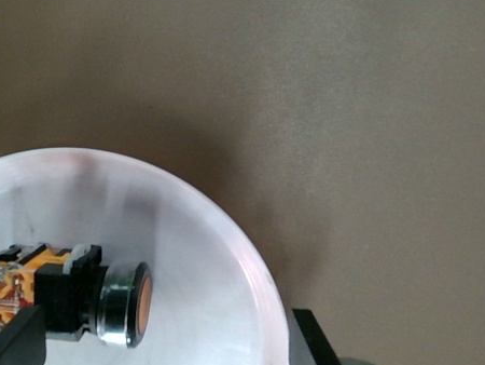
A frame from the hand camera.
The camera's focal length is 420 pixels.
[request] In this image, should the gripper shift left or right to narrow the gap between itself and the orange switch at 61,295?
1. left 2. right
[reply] 1
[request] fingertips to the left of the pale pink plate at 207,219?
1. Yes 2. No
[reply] 1
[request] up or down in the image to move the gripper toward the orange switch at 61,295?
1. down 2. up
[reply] 2
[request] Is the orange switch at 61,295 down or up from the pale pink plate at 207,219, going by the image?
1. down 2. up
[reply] 1
